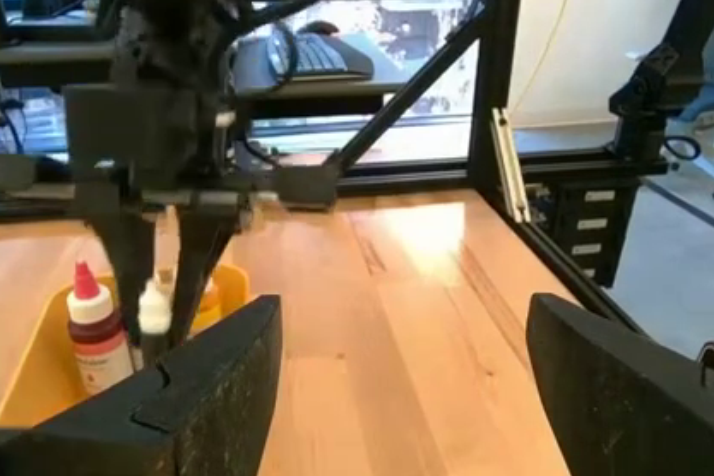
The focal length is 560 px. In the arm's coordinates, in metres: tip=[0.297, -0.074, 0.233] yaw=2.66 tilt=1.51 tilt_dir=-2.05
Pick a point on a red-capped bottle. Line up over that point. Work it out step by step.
Red-capped bottle: at (96, 327)
Spot straight below the gripper: below the picture
Gap right in the picture ≈ -0.167 m
Gap up in the picture ≈ 0.209 m
Picture right, in the arm's axes = (cos(yaw), sin(yaw)) = (cos(2.66), sin(2.66)) = (-0.886, 0.463)
Picture up, in the arm's axes = (-sin(yaw), cos(yaw)) = (-0.463, -0.886)
Move = gap right × picture right + gap up × picture up = -0.167 × (-0.886, 0.463) + 0.209 × (-0.463, -0.886) = (0.051, -0.262) m
Goal = tip + move = (0.297, -0.074) + (0.051, -0.262) = (0.348, -0.336) m
Length of the move = √(0.051² + (-0.262)²) = 0.267 m
Lined up to begin with (within 0.02 m)? 0.267 ≥ 0.02, so no
